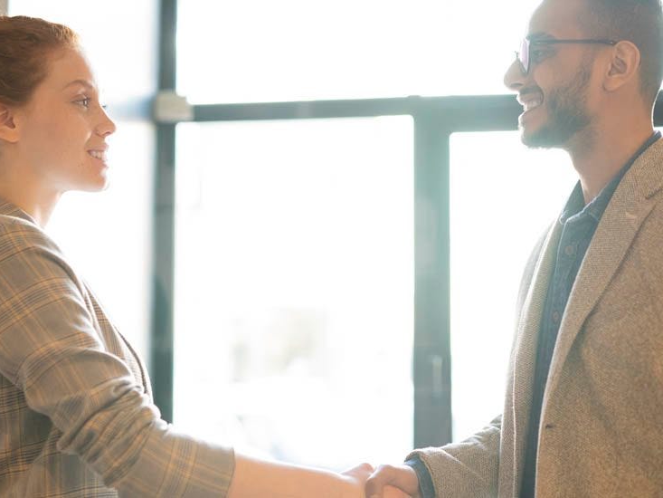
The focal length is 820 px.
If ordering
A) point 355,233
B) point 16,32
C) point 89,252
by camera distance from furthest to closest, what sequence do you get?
point 355,233 → point 89,252 → point 16,32

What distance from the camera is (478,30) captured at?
302 centimetres

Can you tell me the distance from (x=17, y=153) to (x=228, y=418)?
6.04 ft

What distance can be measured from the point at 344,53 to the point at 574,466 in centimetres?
211

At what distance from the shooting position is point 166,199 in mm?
3175

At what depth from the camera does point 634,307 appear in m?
1.27

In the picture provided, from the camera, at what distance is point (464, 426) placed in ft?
9.51

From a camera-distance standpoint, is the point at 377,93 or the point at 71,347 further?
the point at 377,93

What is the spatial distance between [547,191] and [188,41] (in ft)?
4.91

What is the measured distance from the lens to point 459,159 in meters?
2.94

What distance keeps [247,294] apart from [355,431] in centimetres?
65

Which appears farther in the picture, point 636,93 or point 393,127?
point 393,127

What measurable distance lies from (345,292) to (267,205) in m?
0.44

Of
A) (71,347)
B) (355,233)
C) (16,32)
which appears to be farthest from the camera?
(355,233)

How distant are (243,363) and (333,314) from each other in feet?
1.30

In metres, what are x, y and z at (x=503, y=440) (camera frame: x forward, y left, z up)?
(1.56, -0.33, -0.37)

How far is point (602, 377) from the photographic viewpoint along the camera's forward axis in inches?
50.6

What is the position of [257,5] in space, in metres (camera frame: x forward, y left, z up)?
(3.16, 0.29, 0.94)

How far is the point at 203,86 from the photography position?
3.16 metres

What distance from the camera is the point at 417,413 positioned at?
9.52ft

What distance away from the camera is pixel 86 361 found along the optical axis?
3.86 feet

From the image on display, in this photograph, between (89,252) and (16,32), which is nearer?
(16,32)

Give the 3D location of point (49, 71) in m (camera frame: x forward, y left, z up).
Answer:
(1.47, 0.51, 0.32)
